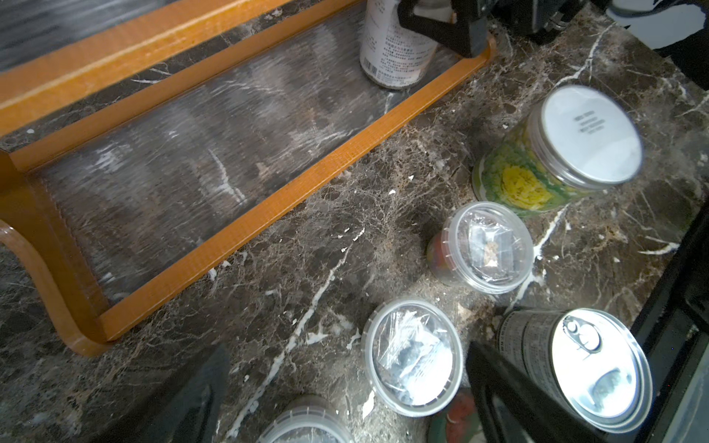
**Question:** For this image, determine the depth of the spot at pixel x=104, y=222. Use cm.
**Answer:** 23 centimeters.

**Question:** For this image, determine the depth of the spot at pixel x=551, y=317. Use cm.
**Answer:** 20 centimeters.

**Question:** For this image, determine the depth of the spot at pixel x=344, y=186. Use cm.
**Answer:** 27 centimeters.

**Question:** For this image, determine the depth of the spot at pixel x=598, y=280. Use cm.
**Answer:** 27 centimeters.

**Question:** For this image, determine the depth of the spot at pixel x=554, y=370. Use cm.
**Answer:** 18 centimeters.

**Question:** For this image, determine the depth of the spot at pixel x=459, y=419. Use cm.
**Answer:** 19 centimeters.

